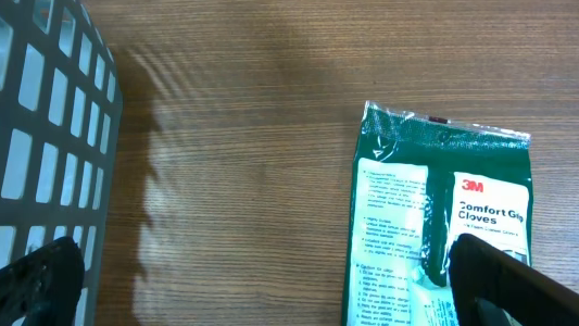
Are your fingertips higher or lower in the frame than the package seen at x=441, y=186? Lower.
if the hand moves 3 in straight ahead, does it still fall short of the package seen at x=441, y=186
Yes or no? Yes.
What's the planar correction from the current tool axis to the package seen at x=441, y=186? Right: 12.9 cm and down: 7.9 cm.
